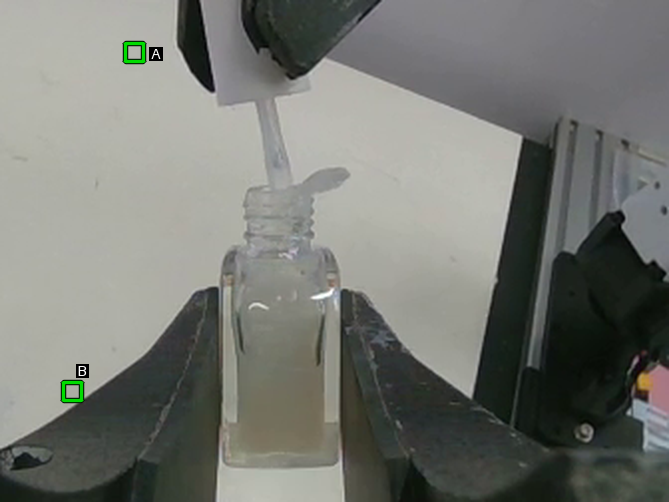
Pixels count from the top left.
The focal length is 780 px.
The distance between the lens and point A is 76 cm.
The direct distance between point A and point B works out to 37 cm.
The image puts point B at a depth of 53 cm.
